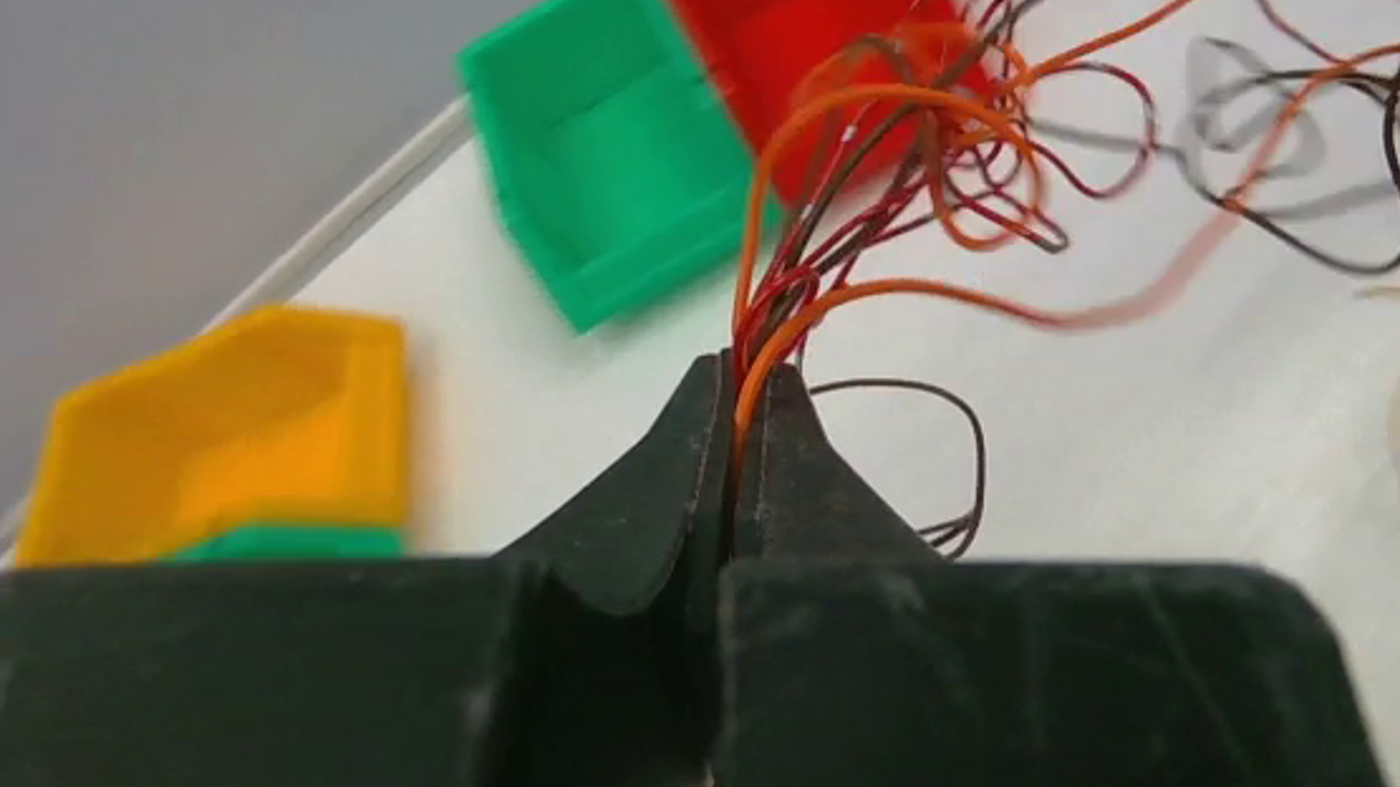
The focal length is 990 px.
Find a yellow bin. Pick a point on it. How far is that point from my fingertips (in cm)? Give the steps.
Where the fingertips would meet: pixel (750, 376), depth ~ 14.9 cm
Yellow bin: pixel (268, 419), depth ~ 55.6 cm
Ahead = object depth - fingertip depth = 55.6 - 14.9 = 40.7 cm
Right of the fingertips ~ -29.0 cm
Down from the fingertips ~ 6.9 cm
Total distance = sqrt(ahead**2 + right**2 + down**2) = sqrt(40.7**2 + (-29.0)**2 + 6.9**2) = 50.4 cm
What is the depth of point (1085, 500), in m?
0.390
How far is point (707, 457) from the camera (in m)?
0.101
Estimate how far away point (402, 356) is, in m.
0.523
